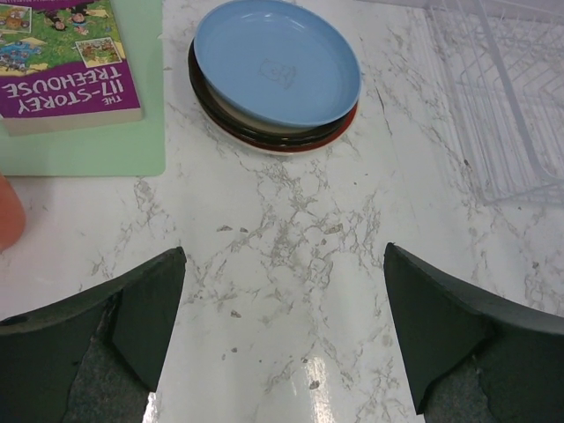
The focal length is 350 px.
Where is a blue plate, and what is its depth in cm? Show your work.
Pixel: (269, 55)
Endpoints: (195, 36), (359, 88)
Apparent size = √((359 - 195)² + (88 - 36)²) = 172 px
Real size ≈ 19.8 cm
Depth = focal length × real size / apparent size = 350 × 19.8 / 172 = 40.3 cm
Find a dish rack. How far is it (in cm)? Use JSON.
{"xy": [502, 48], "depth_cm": 62.3}
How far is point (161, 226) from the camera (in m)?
0.364
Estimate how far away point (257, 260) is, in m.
0.373
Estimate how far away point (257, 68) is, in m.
0.414
